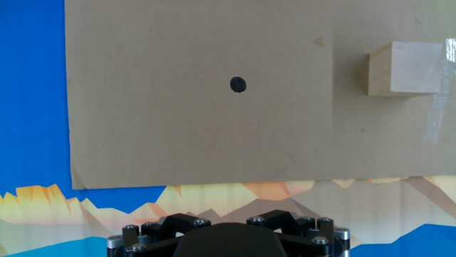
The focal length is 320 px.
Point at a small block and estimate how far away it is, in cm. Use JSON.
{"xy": [402, 69], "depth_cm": 37.7}
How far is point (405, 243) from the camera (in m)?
0.448
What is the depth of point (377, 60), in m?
0.412
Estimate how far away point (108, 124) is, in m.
0.436
